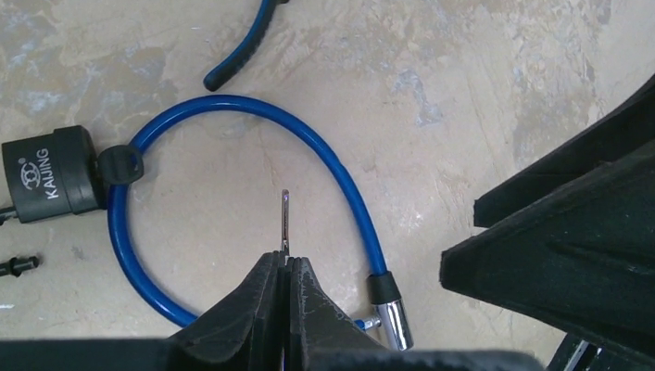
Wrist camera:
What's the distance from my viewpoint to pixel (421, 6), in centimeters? 37.6 centimeters
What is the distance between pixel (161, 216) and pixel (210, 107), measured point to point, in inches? 3.5 inches
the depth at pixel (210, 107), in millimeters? 294 millimeters
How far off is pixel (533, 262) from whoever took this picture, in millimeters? 121 millimeters
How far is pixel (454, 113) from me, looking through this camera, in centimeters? 37.5 centimeters
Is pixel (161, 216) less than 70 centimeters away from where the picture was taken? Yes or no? Yes
